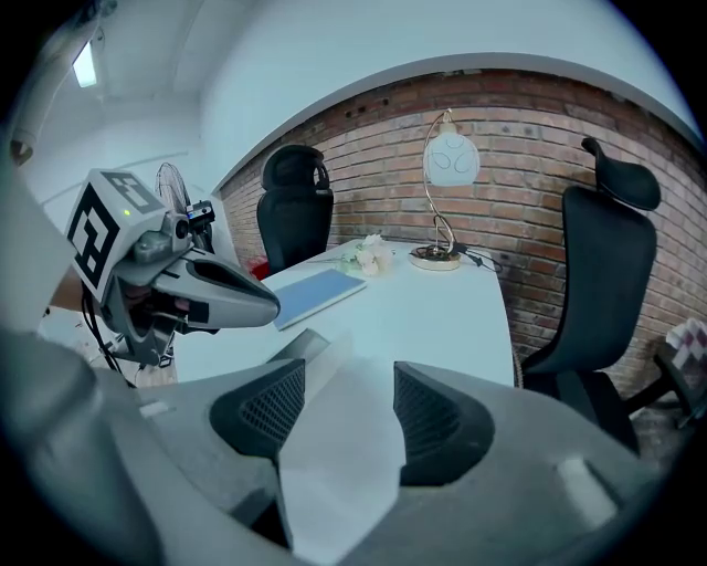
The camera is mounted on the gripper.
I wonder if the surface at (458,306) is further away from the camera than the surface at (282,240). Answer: no
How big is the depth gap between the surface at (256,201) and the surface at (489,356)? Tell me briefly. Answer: Around 116.4 cm, I think.
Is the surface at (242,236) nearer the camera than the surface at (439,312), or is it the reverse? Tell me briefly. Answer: It's the surface at (439,312).
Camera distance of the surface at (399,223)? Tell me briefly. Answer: Depth: 72.8 cm.
